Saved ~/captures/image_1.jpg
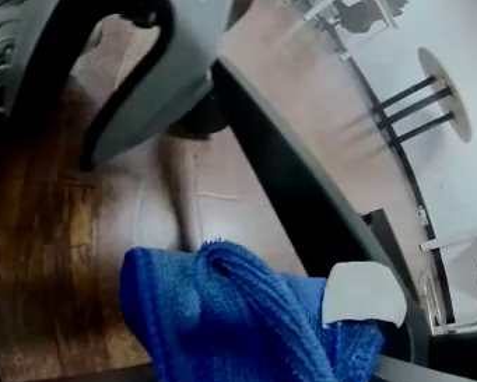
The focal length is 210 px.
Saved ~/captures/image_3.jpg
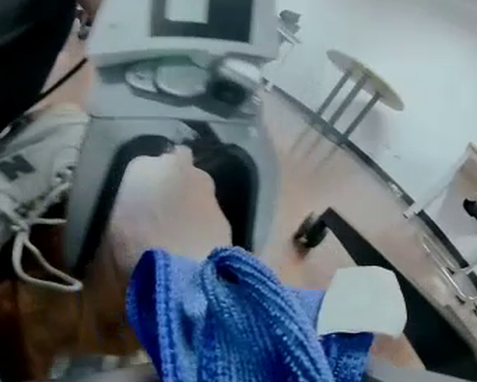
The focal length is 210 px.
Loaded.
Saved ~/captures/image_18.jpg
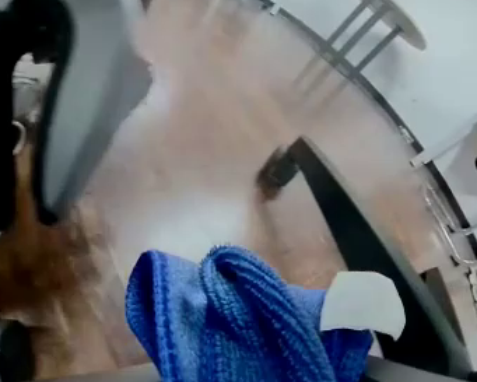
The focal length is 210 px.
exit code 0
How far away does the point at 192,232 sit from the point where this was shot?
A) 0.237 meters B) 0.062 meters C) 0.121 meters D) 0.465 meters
A
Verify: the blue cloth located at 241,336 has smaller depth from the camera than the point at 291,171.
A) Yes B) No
A
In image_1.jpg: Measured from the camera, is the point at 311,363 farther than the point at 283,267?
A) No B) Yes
A
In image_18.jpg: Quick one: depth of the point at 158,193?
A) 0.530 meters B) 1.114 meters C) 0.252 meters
C
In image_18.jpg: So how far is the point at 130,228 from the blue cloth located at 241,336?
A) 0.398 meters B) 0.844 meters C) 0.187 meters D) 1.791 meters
C
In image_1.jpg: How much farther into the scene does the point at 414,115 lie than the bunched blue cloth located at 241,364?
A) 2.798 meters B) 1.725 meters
B
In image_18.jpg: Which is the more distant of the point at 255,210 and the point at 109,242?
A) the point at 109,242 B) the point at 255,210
B
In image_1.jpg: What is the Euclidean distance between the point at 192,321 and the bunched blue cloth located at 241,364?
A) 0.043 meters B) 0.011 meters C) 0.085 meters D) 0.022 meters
D
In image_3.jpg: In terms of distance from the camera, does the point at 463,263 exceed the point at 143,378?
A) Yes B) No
A
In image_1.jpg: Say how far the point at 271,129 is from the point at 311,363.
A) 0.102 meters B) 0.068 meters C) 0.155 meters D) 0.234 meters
C
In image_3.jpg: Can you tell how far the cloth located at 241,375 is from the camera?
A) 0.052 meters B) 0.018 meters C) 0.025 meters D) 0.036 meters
A
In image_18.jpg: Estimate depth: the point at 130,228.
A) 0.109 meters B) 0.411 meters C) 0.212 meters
C
